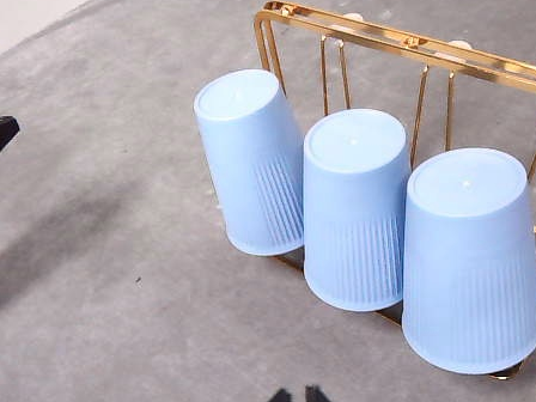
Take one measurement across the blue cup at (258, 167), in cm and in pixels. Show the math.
True size ≈ 12.2 cm
Opposite edges: (234, 72), (281, 252)
Size in the image = √((281 − 234)² + (252 − 72)²) = 186 px
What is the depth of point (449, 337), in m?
0.29
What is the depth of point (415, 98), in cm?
53.6
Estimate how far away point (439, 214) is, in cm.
25.8
